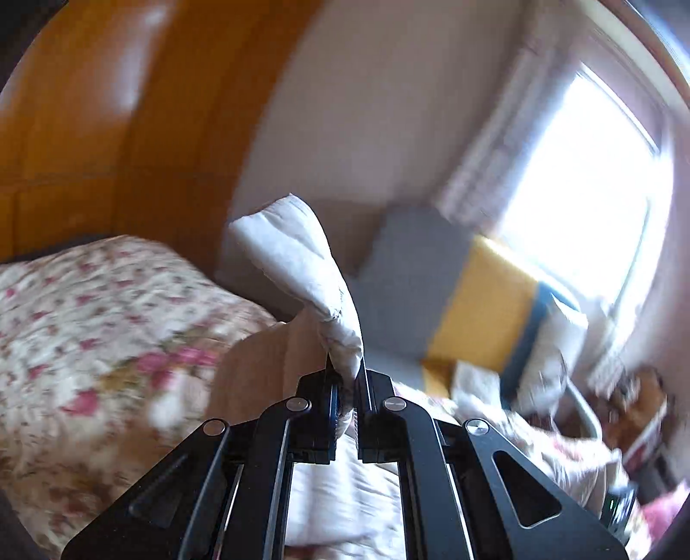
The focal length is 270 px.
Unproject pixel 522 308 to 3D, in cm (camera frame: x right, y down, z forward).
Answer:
(78.9, 9.5, 100.6)

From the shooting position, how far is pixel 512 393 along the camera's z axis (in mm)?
962

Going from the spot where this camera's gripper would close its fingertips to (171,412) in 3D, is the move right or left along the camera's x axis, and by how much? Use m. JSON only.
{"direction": "left", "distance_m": 0.215}

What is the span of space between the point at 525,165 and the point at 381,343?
3.502 ft

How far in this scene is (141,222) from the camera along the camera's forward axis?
766mm

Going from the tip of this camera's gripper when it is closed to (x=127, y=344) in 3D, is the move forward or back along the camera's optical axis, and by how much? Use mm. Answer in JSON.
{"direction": "forward", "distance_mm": 163}

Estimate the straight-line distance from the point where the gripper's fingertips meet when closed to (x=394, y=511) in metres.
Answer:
0.221

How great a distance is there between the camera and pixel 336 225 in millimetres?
1313

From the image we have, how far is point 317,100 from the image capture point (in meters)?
1.164

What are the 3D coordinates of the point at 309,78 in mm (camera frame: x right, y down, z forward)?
(-205, -1160, 1130)

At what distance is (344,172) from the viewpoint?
1.246 metres

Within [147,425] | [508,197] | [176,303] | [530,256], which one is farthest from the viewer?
[530,256]

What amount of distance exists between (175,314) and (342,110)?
4.133ft

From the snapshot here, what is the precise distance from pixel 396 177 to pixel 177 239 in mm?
1077

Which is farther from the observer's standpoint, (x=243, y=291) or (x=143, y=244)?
(x=243, y=291)

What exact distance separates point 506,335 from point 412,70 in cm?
139.9

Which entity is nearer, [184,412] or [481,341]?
[184,412]

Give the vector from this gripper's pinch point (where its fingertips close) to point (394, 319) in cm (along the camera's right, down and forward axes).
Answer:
(19.6, 9.7, 93.8)

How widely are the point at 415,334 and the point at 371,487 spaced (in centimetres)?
87.2

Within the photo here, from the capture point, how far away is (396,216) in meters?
1.060

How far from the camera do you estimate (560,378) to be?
2.888ft

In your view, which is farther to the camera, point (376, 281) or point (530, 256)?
point (530, 256)

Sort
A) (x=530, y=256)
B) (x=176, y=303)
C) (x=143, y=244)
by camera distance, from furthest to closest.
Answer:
(x=530, y=256) > (x=143, y=244) > (x=176, y=303)

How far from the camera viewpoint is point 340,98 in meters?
1.142

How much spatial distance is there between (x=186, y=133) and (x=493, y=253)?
136.5 centimetres

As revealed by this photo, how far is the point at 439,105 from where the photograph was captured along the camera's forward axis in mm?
1043

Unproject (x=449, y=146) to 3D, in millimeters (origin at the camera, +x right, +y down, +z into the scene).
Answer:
(503, -686, 1095)
